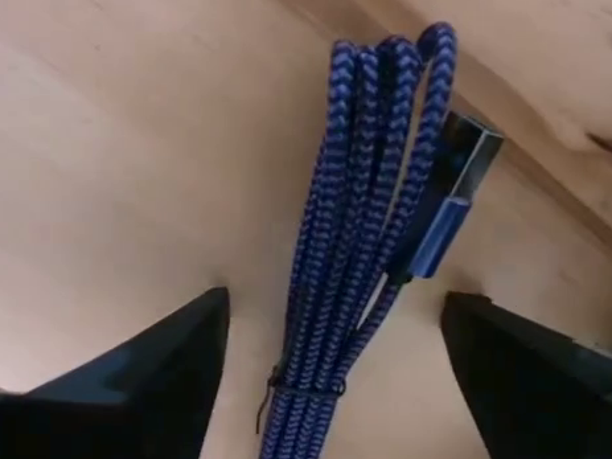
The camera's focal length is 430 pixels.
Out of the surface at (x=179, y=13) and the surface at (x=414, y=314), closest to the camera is the surface at (x=179, y=13).
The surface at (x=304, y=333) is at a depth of ten centimetres.
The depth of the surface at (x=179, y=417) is seven centimetres.
